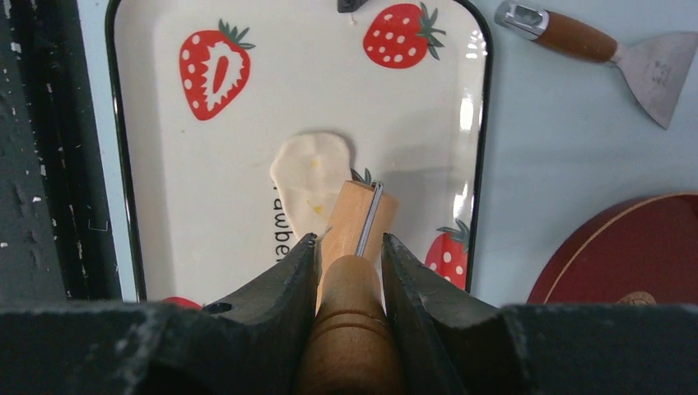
Check if the scraper at 650,69 is closer to camera than the rolling pin at 355,218. Answer yes or no.
Answer: no
Compare the depth of point 239,341 and the dough at 310,169. Which is farther?
Answer: the dough at 310,169
